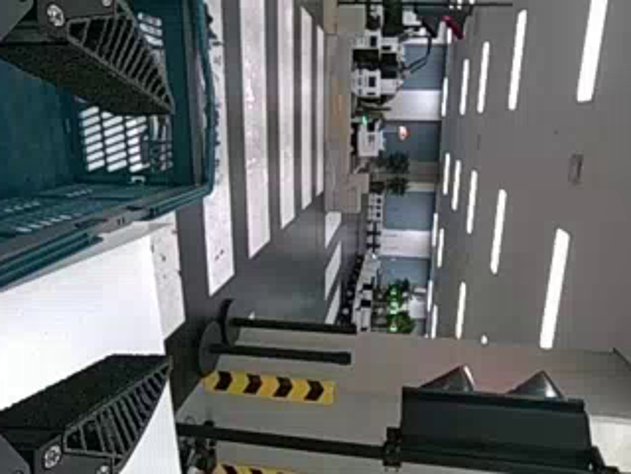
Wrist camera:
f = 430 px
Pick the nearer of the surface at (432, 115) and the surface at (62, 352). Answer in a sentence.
In the comparison between the surface at (432, 115) and the surface at (62, 352), the closer to the camera is the surface at (62, 352).

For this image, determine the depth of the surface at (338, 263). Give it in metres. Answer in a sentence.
The z-distance from the camera to the surface at (338, 263) is 8.83m.

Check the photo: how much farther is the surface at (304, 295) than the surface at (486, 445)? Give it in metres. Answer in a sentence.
With the surface at (486, 445) set to zero depth, the surface at (304, 295) sits at 3.99m.

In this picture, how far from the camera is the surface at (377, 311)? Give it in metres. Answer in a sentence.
Along the camera's viewing axis, the surface at (377, 311) is 10.51m out.

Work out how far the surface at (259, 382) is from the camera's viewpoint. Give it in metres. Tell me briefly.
The depth of the surface at (259, 382) is 2.59m.

